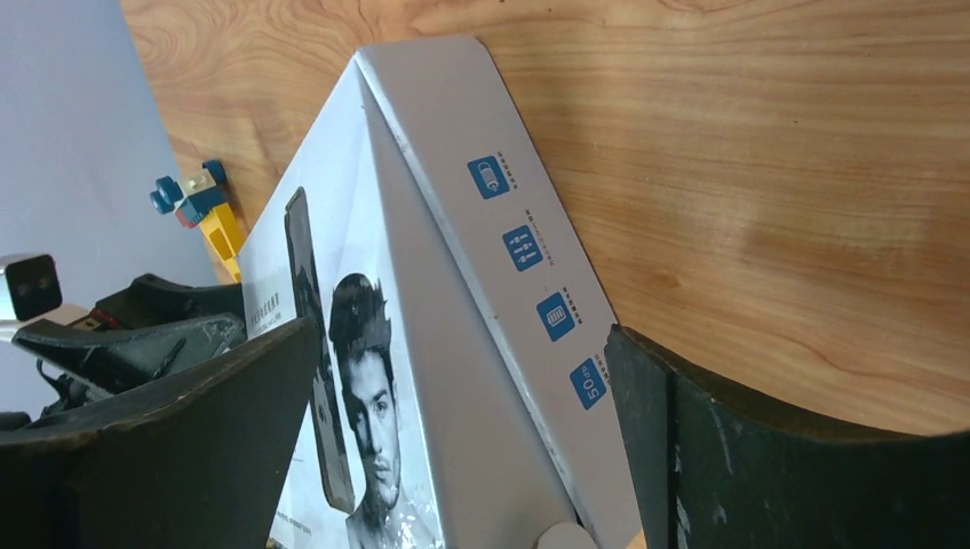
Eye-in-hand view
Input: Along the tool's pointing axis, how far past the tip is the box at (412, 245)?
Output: 3.2 cm
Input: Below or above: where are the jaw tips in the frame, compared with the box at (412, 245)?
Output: Below
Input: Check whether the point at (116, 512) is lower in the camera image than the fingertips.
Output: Yes
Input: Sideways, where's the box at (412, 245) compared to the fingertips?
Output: Left 1.7 cm
